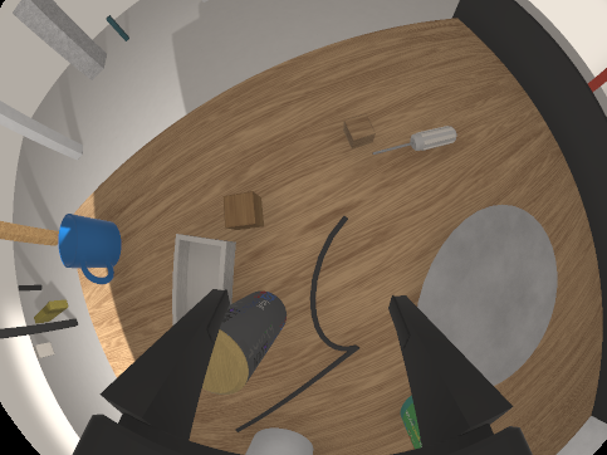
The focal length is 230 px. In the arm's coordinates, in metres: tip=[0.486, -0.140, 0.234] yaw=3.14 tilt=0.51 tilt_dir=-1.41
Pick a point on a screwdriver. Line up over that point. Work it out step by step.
Screwdriver: at (429, 140)
Spot straight below the gripper: (321, 273)
Offset right in the picture ~ 0.123 m
Offset up in the picture ~ 0.150 m
Picture right, in the arm's axes = (cos(yaw), sin(yaw)) = (cos(3.14), sin(3.14)) = (-1.000, 0.002)
Picture up, in the arm's axes = (-sin(yaw), cos(yaw)) = (-0.002, -1.000)
Move = offset right * picture right + offset up * picture up = 0.123 * (-1.000, 0.002) + 0.150 * (-0.002, -1.000) = (-0.123, -0.150) m
New position = tip + move = (0.486, -0.140) + (-0.123, -0.150) = (0.363, -0.290) m
Distance to move = sqrt((-0.123)**2 + (-0.150)**2) = 0.194 m
Lined up before moving (within 0.02 m)? 0.194 >= 0.02, so no
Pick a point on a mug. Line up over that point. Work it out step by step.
Mug: at (91, 245)
Spot straight below the gripper: (321, 273)
Offset right in the picture ~ -0.309 m
Offset up in the picture ~ 0.003 m
Picture right, in the arm's axes = (cos(yaw), sin(yaw)) = (cos(3.14), sin(3.14)) = (-1.000, 0.002)
Picture up, in the arm's axes = (-sin(yaw), cos(yaw)) = (-0.002, -1.000)
Move = offset right * picture right + offset up * picture up = -0.309 * (-1.000, 0.002) + 0.003 * (-0.002, -1.000) = (0.309, -0.004) m
New position = tip + move = (0.486, -0.140) + (0.309, -0.004) = (0.795, -0.144) m
Distance to move = sqrt(0.309**2 + (-0.004)**2) = 0.309 m
Lined up before moving (within 0.02 m)? 0.309 >= 0.02, so no
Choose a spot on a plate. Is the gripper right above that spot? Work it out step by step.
Plate: at (493, 289)
Spot straight below the gripper: (321, 273)
Offset right in the picture ~ 0.218 m
Offset up in the picture ~ -0.031 m
Picture right, in the arm's axes = (cos(yaw), sin(yaw)) = (cos(3.14), sin(3.14)) = (-1.000, 0.002)
Picture up, in the arm's axes = (-sin(yaw), cos(yaw)) = (-0.002, -1.000)
Move = offset right * picture right + offset up * picture up = 0.218 * (-1.000, 0.002) + (-0.031) * (-0.002, -1.000) = (-0.218, 0.031) m
New position = tip + move = (0.486, -0.140) + (-0.218, 0.031) = (0.268, -0.109) m
Distance to move = sqrt((-0.218)**2 + 0.031**2) = 0.220 m
Lined up (within 0.02 m)? 0.220 >= 0.02, so no
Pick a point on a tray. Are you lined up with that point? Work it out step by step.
Tray: at (200, 270)
Spot straight below the gripper: (321, 273)
Offset right in the picture ~ -0.146 m
Offset up in the picture ~ -0.009 m
Picture right, in the arm's axes = (cos(yaw), sin(yaw)) = (cos(3.14), sin(3.14)) = (-1.000, 0.002)
Picture up, in the arm's axes = (-sin(yaw), cos(yaw)) = (-0.002, -1.000)
Move = offset right * picture right + offset up * picture up = -0.146 * (-1.000, 0.002) + (-0.009) * (-0.002, -1.000) = (0.146, 0.009) m
New position = tip + move = (0.486, -0.140) + (0.146, 0.009) = (0.632, -0.131) m
Distance to move = sqrt(0.146**2 + 0.009**2) = 0.146 m
Lined up (within 0.02 m)? 0.146 >= 0.02, so no
